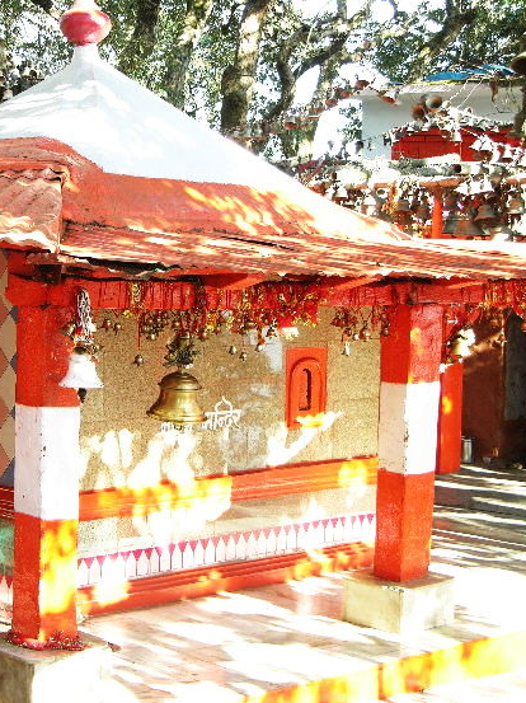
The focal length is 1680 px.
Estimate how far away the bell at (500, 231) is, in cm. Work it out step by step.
Edge pixels: (486, 237), (514, 237)
True span ≈ 21.0 cm
Span in the image = 514 - 486 = 28 px
Depth = focal length * true span / span in the image = 1680 * 21.0 / 28 = 1260.0 cm
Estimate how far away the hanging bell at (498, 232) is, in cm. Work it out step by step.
Edge pixels: (486, 237), (514, 237)
True span ≈ 21.0 cm
Span in the image = 514 - 486 = 28 px
Depth = focal length * true span / span in the image = 1680 * 21.0 / 28 = 1260.0 cm
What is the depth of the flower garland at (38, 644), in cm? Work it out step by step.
Edge pixels: (3, 638), (85, 643)
True span ≈ 32.9 cm
Span in the image = sqrt((85 - 3)^2 + (643 - 638)^2) = 82 px
Depth = focal length * true span / span in the image = 1680 * 32.9 / 82 = 674.0 cm
